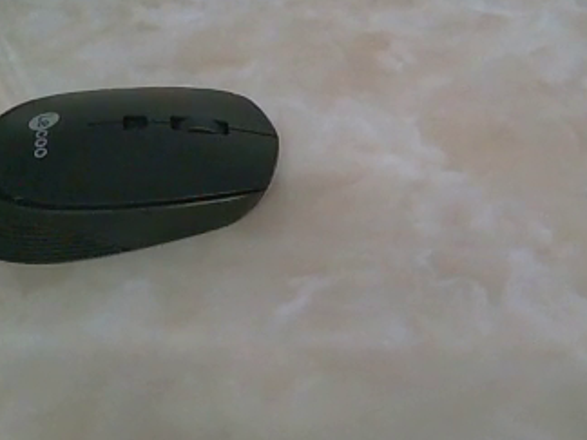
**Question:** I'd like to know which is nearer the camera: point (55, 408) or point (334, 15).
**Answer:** point (55, 408)

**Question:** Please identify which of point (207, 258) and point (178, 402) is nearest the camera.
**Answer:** point (178, 402)

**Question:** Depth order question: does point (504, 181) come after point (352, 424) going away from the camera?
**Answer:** yes

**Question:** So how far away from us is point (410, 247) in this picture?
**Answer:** 207mm

